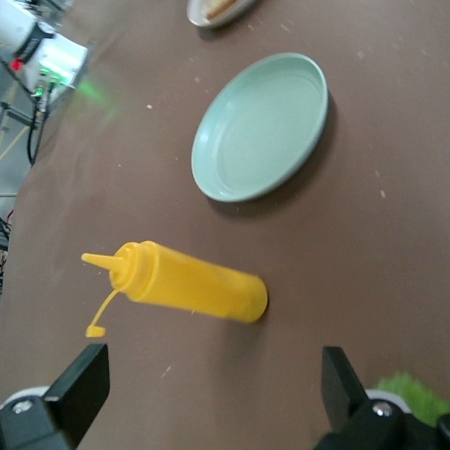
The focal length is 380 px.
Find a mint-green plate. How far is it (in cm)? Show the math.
Pixel: (259, 129)
Endpoints: (200, 188), (320, 69)
Size in the image = √((320 − 200)² + (188 − 69)²) = 169 px
Real size ≈ 19.5 cm
Distance = focal length × real size ÷ size in the image = 380 × 19.5 ÷ 169 = 43.8 cm
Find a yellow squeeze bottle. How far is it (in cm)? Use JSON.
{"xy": [154, 274], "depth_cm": 25.7}
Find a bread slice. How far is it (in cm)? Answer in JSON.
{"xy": [220, 0], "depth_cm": 64.1}
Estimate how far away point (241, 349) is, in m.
0.367
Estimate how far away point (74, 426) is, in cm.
12.0
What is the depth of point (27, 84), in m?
1.080
